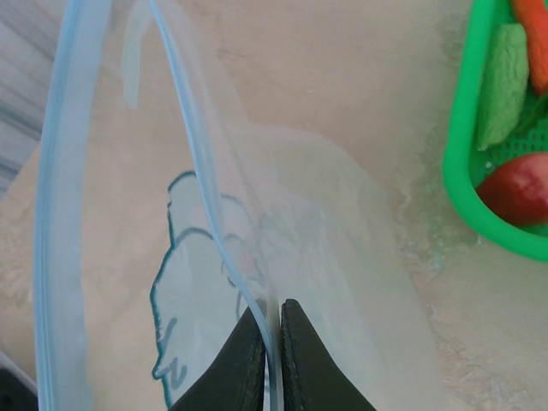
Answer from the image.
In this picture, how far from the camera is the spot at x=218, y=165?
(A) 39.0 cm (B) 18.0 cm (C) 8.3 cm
(A)
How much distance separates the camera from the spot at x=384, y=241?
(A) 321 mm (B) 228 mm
(A)
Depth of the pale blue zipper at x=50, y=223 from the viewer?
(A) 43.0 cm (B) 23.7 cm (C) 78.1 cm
(A)
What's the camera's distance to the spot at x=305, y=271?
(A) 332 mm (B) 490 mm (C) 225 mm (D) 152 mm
(A)
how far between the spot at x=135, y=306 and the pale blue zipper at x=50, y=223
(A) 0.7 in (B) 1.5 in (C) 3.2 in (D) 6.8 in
(D)
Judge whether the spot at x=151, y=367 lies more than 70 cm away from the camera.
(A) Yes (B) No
(B)
